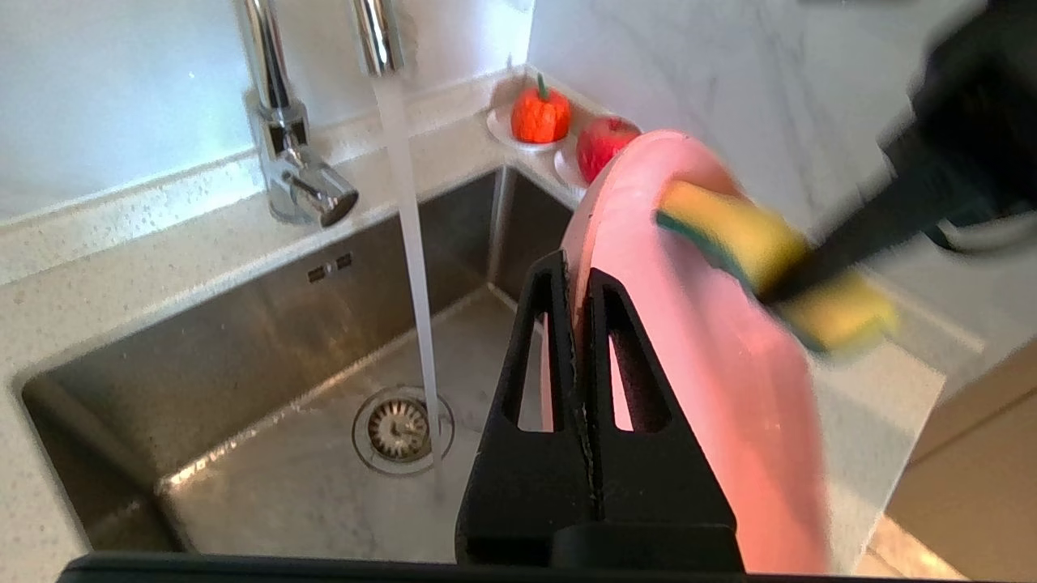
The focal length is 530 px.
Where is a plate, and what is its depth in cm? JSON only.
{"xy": [498, 120], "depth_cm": 69.6}
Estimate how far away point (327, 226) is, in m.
0.486
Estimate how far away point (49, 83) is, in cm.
38.4
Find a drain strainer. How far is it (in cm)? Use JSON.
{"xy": [390, 423], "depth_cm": 66.6}
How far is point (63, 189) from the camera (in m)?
0.429
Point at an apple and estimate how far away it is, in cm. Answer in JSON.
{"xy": [610, 132], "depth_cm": 58.8}
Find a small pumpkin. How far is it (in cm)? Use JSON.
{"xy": [541, 116], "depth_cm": 64.5}
